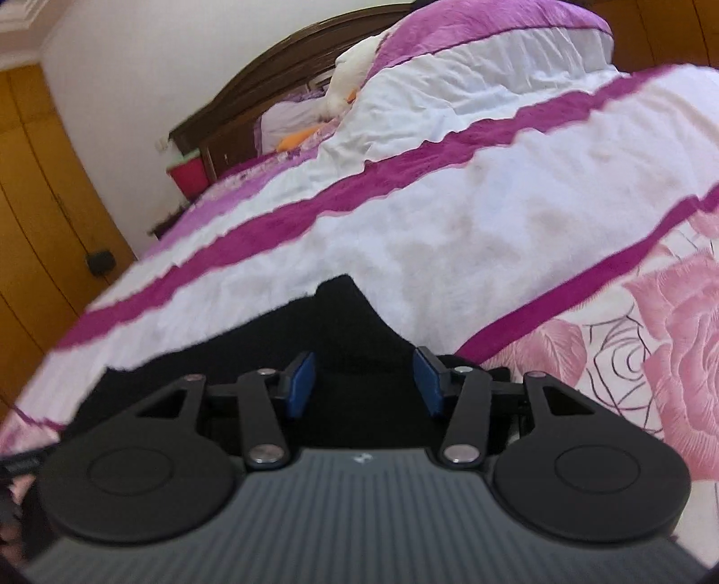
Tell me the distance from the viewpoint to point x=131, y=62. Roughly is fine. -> 152 centimeters
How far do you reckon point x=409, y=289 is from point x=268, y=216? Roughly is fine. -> 36 centimeters
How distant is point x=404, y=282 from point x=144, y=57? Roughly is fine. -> 250 centimeters
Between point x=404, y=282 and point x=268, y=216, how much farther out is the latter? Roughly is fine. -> 29 centimeters
